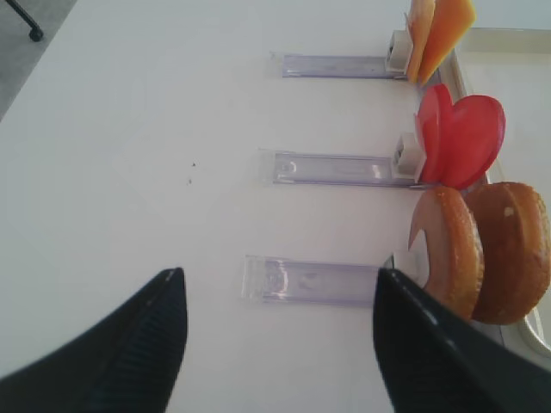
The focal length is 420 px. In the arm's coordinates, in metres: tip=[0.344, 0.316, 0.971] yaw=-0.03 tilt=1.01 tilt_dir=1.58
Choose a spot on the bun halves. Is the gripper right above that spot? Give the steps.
Bun halves: pixel (448, 250)
Going straight down, the gripper lands at: (295, 407)
Gap right in the image ~ 0.092 m
Gap up in the image ~ 0.065 m
Image right, in the arm's axes = (cos(yaw), sin(yaw)) = (cos(-0.03), sin(-0.03)) = (1.000, -0.030)
Image up, in the arm's axes = (-sin(yaw), cos(yaw)) = (0.030, 1.000)
Move = gap right * image right + gap up * image up = 0.092 * (1.000, -0.030) + 0.065 * (0.030, 1.000) = (0.094, 0.062) m
New position = tip + move = (0.344, 0.316) + (0.094, 0.062) = (0.438, 0.378) m
Distance to move = sqrt(0.094**2 + 0.062**2) = 0.113 m
Lined up (within 0.02 m)? 0.113 >= 0.02, so no
